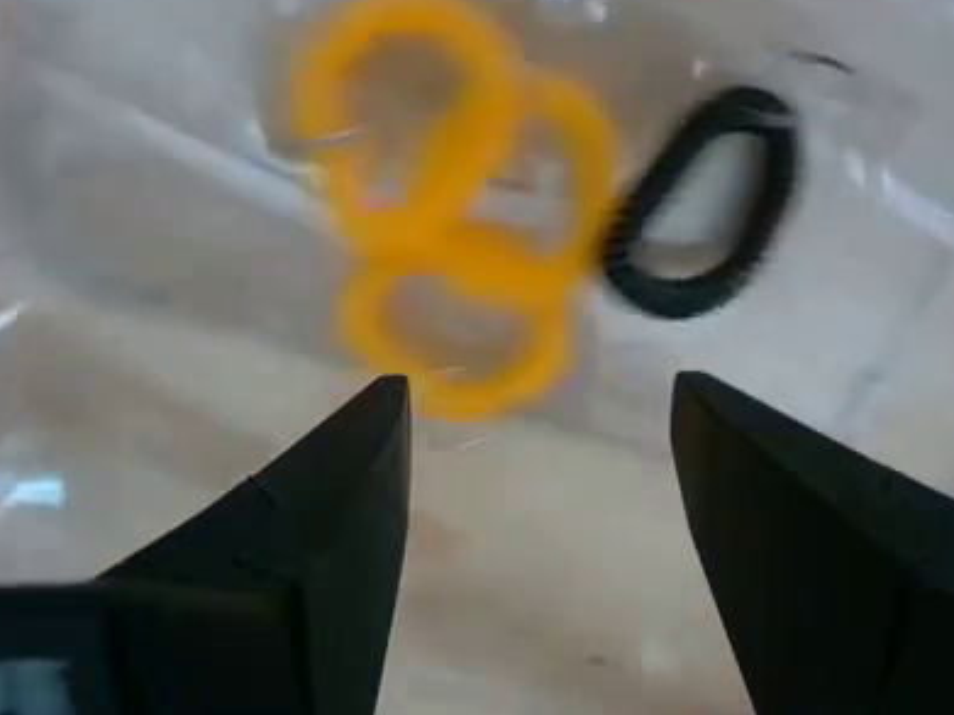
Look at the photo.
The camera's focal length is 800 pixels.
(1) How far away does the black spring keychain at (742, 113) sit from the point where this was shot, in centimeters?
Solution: About 18.9 cm from the camera.
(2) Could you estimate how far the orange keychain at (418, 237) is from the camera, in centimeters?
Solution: That's 19.8 cm.
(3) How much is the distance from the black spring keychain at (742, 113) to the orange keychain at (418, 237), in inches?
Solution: ~3.3 in
